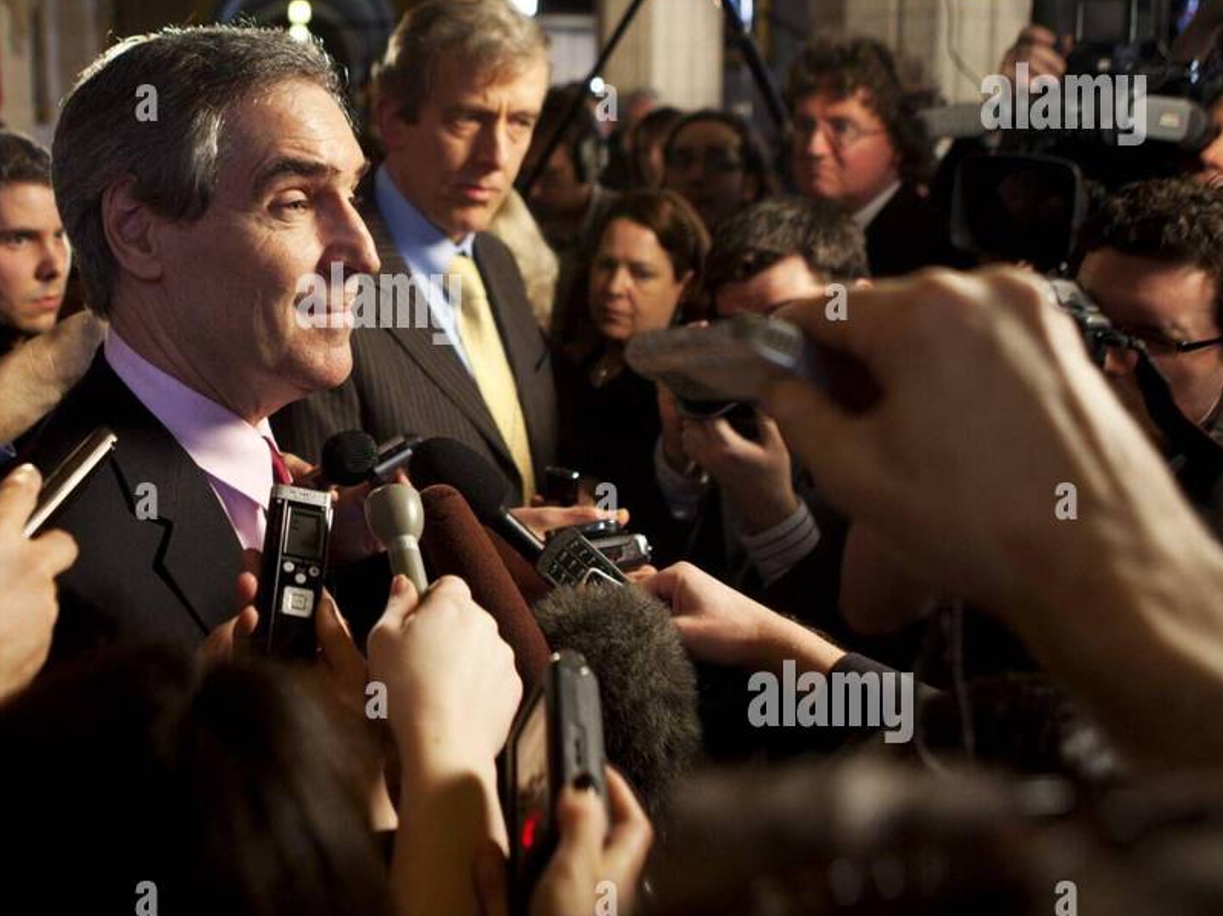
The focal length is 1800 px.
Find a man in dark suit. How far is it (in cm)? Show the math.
Location: (193, 313)
Edges: (146, 636), (241, 32)
Size in the image = √((241 − 146)² + (636 − 32)²) = 611 px
Actual size ≈ 42.2 cm
Depth = focal length × actual size ÷ size in the image = 1800 × 42.2 ÷ 611 = 124.3 cm
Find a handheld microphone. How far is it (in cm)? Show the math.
Location: (632, 680)
Edges: (586, 584), (679, 780)
Size in the image = √((679 − 586)² + (780 − 584)²) = 217 px
Actual size ≈ 11.9 cm
Depth = focal length × actual size ÷ size in the image = 1800 × 11.9 ÷ 217 = 98.7 cm
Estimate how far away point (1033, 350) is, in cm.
72.7
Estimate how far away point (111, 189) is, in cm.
126.5
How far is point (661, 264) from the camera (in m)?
2.077
